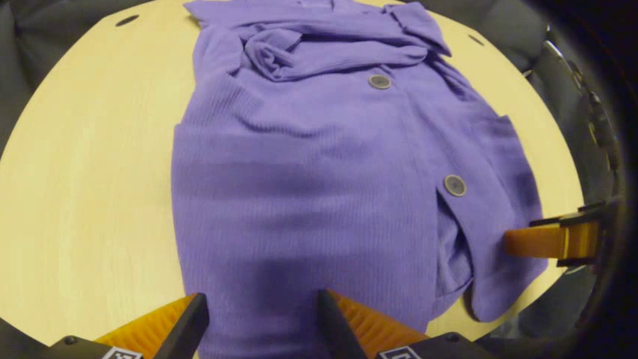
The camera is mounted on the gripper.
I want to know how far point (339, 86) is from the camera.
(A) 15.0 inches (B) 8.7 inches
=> B
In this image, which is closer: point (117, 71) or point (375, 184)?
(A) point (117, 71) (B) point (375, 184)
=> B
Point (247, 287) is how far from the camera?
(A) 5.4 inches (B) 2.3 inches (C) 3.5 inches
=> A
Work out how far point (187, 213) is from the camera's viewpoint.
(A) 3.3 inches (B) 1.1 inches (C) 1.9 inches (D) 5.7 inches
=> D
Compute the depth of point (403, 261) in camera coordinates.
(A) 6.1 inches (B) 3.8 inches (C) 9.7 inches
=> A
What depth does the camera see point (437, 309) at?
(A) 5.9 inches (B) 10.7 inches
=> A
